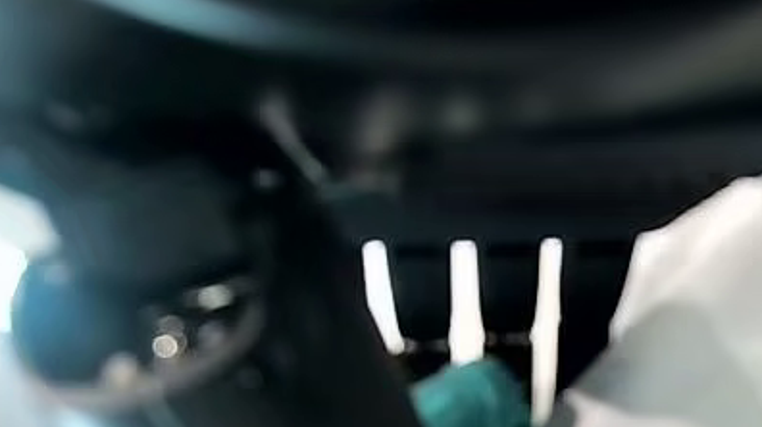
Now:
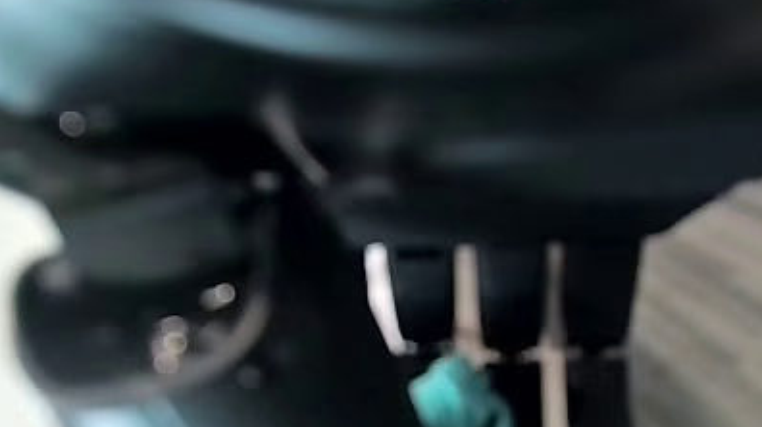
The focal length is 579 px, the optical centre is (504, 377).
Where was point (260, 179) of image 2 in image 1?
on the gripper
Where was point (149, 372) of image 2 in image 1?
on the gripper
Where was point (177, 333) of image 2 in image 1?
on the gripper
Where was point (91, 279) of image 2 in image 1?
on the gripper
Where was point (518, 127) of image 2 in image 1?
on the gripper
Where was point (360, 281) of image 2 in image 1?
on the gripper
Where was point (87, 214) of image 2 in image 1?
on the gripper
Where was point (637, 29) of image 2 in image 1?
on the gripper
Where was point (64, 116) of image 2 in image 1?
on the gripper
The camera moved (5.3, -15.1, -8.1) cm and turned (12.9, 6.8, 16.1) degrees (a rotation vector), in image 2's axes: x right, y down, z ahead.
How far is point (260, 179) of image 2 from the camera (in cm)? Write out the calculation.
In image 1: it moves with the camera, so can't triangulate
Depth by eye ~ 5.8 cm
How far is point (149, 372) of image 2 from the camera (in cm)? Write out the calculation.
In image 1: it moves with the camera, so can't triangulate
Depth by eye ~ 5.6 cm
